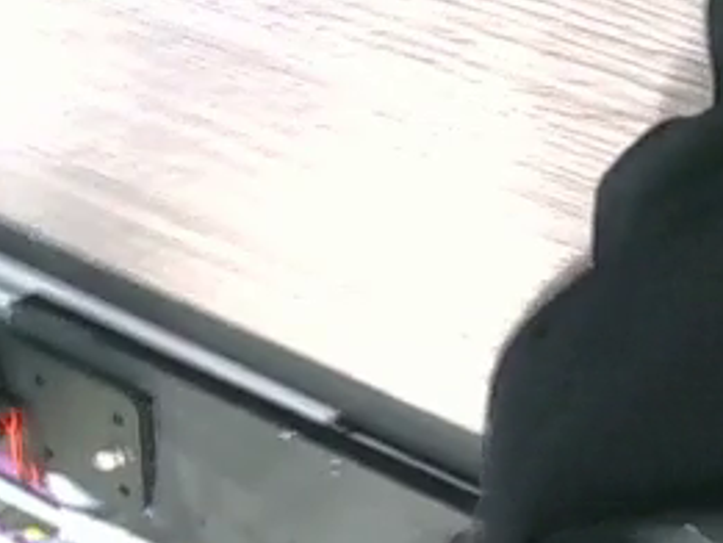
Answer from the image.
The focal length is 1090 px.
How far is the spot at pixel (x=685, y=211) to the spot at pixel (x=355, y=369)? (Unit: cm) Use a full sentence. Going straight from the spot at pixel (x=685, y=211) to the spot at pixel (x=355, y=369) covers 15.4 centimeters.
how far between the spot at pixel (x=103, y=342) and the spot at pixel (x=272, y=236)
(Unit: cm) Use a full sentence. The 3D distance between the spot at pixel (x=103, y=342) and the spot at pixel (x=272, y=236) comes to 10.9 centimeters.
Is the spot at pixel (x=355, y=369) nearer to the point the photo was taken from than the spot at pixel (x=685, y=211)? No
Quick one: the spot at pixel (x=696, y=292) or the spot at pixel (x=272, y=236), which is farther out from the camera? Use a full sentence. Between the spot at pixel (x=272, y=236) and the spot at pixel (x=696, y=292), the more distant from the lens is the spot at pixel (x=272, y=236).
please estimate depth for the spot at pixel (x=103, y=342)
(Unit: cm) Tell me briefly. The spot at pixel (x=103, y=342) sits 44.8 centimeters from the camera.
So how far away from us is the spot at pixel (x=234, y=206) in this picture? (Unit: cm) Use a full sentence. Seen from the camera, the spot at pixel (x=234, y=206) lies at a depth of 37.7 centimeters.
In this picture, how far from the camera is the spot at pixel (x=297, y=516)? (Unit: cm) Tell me briefly. The spot at pixel (x=297, y=516) sits 43.6 centimeters from the camera.
